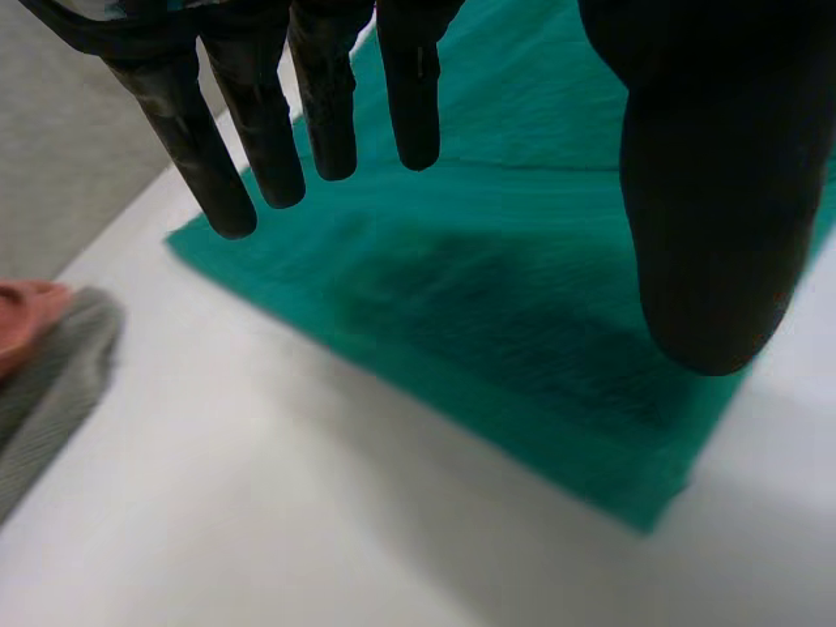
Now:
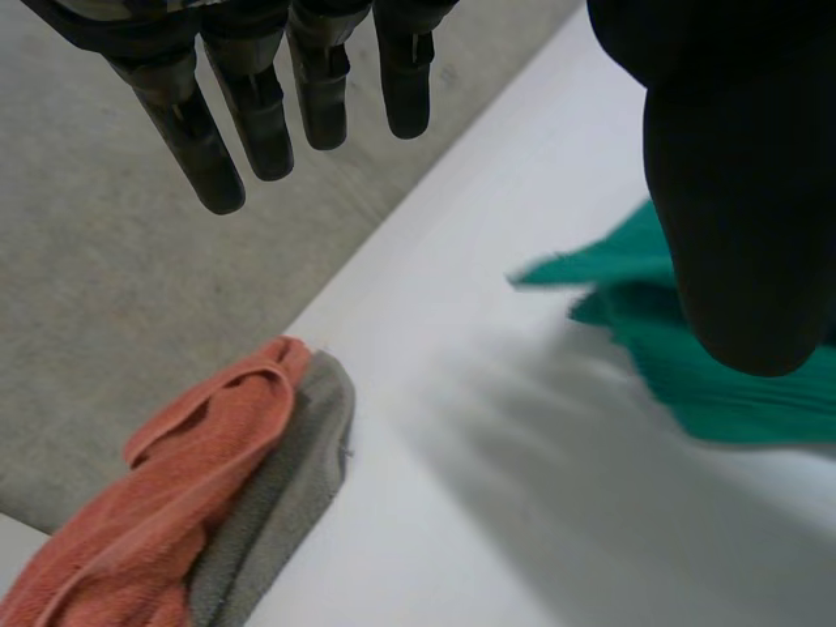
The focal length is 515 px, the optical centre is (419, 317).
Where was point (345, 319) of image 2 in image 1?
[118, 256]
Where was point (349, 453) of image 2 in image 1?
[115, 364]
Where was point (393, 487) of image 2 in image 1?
[161, 376]
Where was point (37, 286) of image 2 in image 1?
out of view
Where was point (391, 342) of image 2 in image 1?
[166, 261]
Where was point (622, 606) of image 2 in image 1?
[362, 386]
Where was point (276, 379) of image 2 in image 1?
[19, 299]
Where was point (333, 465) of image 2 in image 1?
[93, 372]
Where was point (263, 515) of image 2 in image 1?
[0, 435]
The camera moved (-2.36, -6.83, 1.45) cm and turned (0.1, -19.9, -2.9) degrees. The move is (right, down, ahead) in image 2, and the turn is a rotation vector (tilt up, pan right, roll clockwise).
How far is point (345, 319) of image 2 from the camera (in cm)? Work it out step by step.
Match in image 1: (118, 256)
Lens distortion: small
Without the rotation = (118, 256) rotated by (-0.1, 19.9, 2.9) degrees = (327, 255)
Disparity in y = 255 - 319 = -64 px
Pixels from centre = 255 - 317 = -62 px
Depth = (focal length * move down - pixels from centre * move ahead) / disparity = (515 * (-6.83) - (-62) * 1.45) / (-64) = (-3517.45 - (-89.9)) / (-64) = -3427.55 / (-64) = 53.6 cm
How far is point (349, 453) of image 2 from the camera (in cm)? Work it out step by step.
Match in image 1: (115, 364)
Lens distortion: small
Without the rotation = (115, 364) rotated by (-0.1, 19.9, 2.9) degrees = (320, 350)
Disparity in y = 350 - 453 = -103 px
Pixels from centre = 350 - 317 = 33 px
Depth = (focal length * move down - pixels from centre * move ahead) / disparity = (515 * (-6.83) - 33 * 1.45) / (-103) = (-3517.45 - 47.85) / (-103) = -3565.3 / (-103) = 34.6 cm
